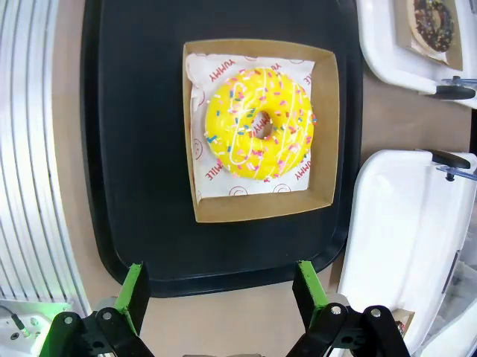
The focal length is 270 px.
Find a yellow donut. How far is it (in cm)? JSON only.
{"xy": [256, 91], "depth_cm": 19.5}
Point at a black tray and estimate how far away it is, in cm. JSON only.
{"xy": [133, 39], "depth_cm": 19.8}
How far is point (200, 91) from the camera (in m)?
0.210
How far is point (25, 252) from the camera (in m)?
0.331
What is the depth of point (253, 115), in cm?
20.3
